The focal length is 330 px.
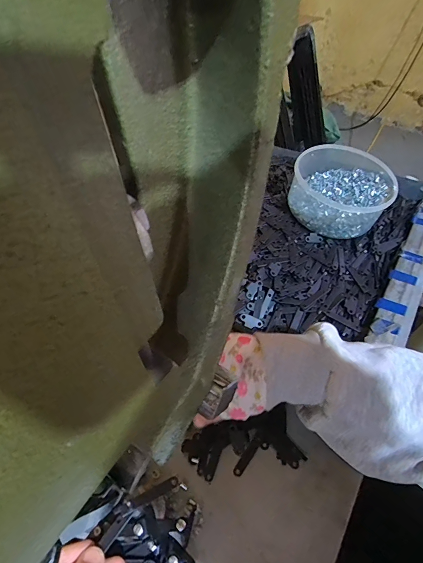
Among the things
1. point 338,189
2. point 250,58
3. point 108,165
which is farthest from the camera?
point 338,189

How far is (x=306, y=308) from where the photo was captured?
1.372 ft

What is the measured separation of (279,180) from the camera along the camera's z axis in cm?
59.2

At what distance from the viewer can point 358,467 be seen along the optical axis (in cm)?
30.7

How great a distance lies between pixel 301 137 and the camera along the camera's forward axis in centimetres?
182.6

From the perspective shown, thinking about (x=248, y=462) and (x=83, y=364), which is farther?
(x=248, y=462)

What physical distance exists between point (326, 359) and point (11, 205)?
0.267 metres

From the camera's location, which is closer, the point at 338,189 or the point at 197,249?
the point at 197,249

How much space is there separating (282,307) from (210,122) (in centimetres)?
33.0

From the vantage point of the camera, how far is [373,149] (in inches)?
99.14

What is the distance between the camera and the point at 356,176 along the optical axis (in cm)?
53.0

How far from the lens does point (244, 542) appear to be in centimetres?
28.1

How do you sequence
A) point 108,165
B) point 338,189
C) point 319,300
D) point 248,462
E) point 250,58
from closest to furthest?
point 108,165 → point 250,58 → point 248,462 → point 319,300 → point 338,189

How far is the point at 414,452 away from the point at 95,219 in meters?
0.340

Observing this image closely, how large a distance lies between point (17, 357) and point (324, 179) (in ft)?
1.859

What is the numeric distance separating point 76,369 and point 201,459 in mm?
287

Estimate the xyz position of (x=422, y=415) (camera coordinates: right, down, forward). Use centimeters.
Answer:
(17.6, 11.2, 27.6)

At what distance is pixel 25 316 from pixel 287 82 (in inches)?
79.05

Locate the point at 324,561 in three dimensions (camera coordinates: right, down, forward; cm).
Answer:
(9.2, 22.9, 26.9)

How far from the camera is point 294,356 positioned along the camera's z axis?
0.281 meters

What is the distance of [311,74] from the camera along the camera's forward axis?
5.145 ft

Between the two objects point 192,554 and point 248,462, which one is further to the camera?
point 248,462

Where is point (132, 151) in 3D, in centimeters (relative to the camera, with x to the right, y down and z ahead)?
(-2.6, -4.2, 10.6)
